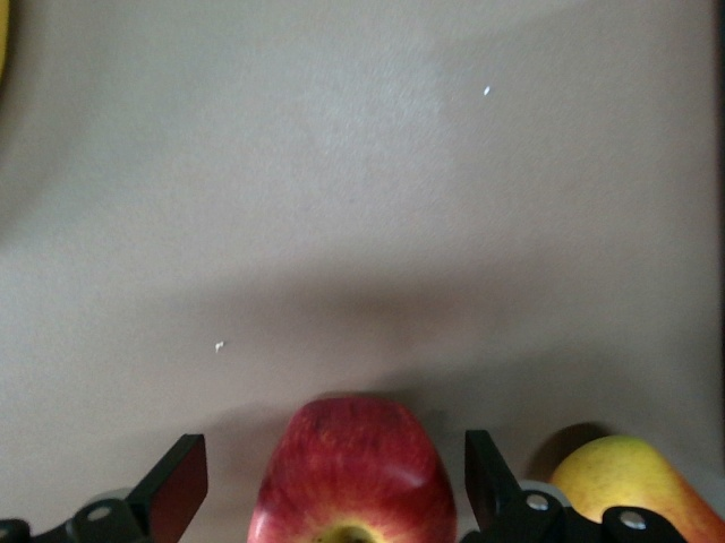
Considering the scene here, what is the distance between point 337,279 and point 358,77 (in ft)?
0.25

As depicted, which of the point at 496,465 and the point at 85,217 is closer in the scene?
the point at 496,465

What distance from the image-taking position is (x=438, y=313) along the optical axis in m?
0.17

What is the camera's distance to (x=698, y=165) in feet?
0.55

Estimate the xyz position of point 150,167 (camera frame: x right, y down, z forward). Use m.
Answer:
(-0.082, -0.041, 0.165)

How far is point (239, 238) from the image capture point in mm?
169

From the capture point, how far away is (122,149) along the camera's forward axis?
164 millimetres

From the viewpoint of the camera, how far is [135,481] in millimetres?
182

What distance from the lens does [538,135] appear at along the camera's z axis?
0.544 ft

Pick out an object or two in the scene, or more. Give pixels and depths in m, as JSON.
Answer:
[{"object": "red-yellow fruit", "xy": [634, 488], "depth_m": 0.147}, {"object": "red apple", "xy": [352, 471], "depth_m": 0.126}]

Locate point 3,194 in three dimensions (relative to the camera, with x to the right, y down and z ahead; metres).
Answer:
(-0.138, -0.031, 0.165)

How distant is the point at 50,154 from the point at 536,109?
18.4cm

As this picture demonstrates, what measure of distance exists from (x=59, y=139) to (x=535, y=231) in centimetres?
18.4

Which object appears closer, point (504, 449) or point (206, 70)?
point (206, 70)

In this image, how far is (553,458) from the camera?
0.18 metres

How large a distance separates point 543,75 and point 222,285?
14.6cm

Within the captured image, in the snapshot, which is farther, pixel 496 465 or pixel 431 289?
pixel 431 289

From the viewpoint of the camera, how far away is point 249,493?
0.18 meters
